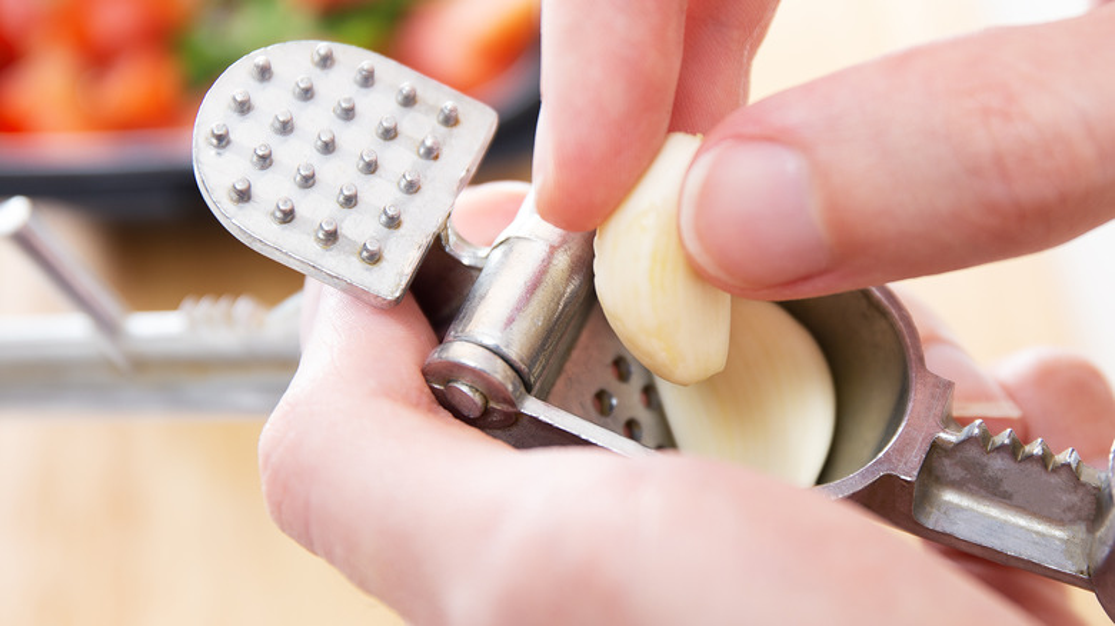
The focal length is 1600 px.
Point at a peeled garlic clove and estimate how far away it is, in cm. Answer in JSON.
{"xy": [659, 276], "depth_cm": 18.0}
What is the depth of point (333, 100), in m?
0.19
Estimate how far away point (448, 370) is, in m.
0.18
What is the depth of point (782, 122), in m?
0.18
